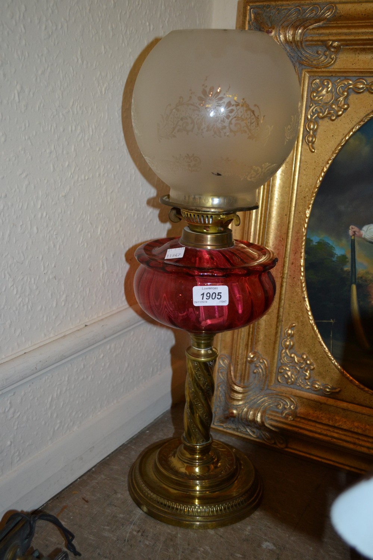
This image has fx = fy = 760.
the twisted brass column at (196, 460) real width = 13.5 cm
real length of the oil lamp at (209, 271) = 52.1 cm
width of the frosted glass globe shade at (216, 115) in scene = 17.2 cm
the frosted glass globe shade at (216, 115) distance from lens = 72.8 cm
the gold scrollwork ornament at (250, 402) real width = 8.5 cm
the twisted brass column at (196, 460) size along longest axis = 22.6 cm
